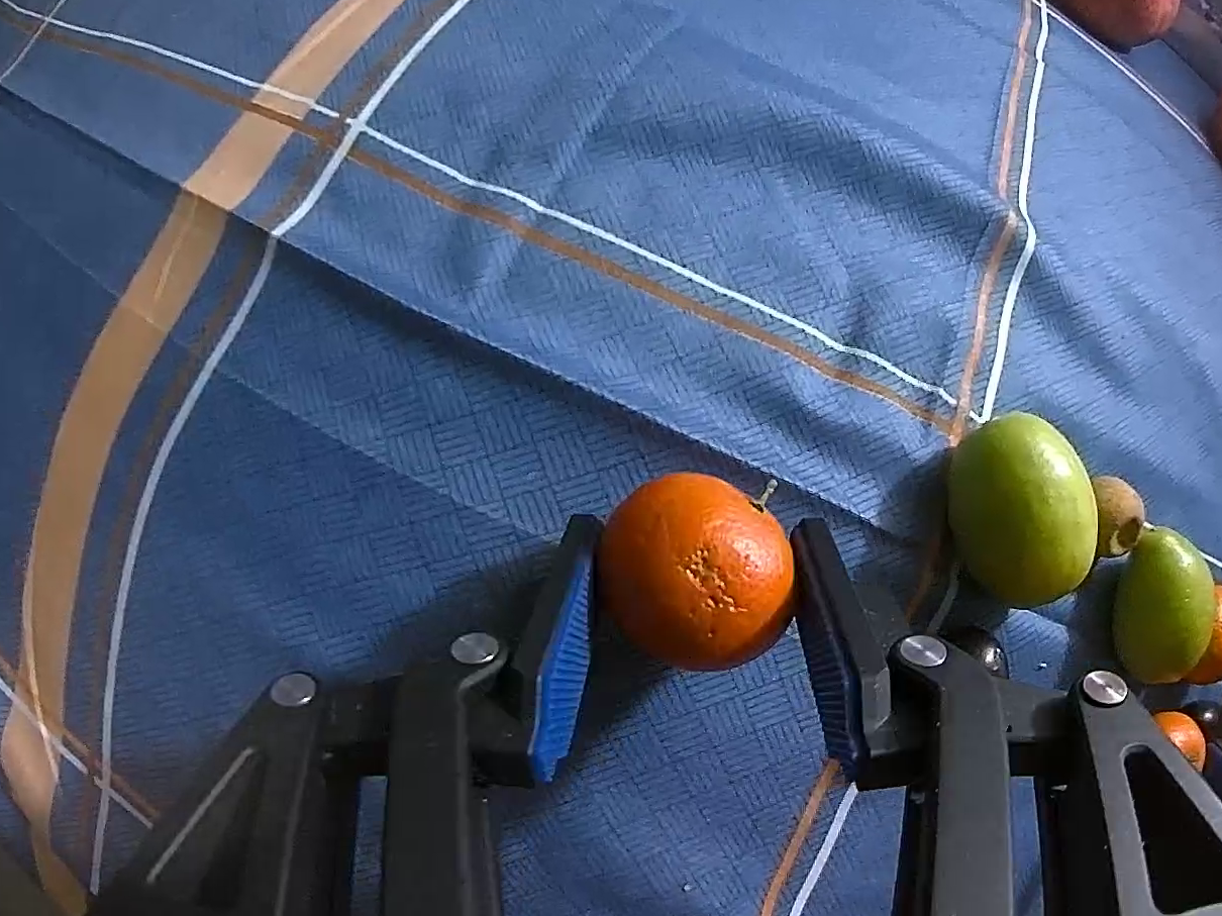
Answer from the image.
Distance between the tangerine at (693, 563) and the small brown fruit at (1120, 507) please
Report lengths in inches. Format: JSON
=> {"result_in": 5.2}
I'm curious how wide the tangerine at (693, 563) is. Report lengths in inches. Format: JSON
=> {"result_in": 1.3}
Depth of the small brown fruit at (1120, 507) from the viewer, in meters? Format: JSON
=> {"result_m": 0.143}
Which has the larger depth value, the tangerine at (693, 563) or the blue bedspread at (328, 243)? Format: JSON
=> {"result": "blue bedspread"}
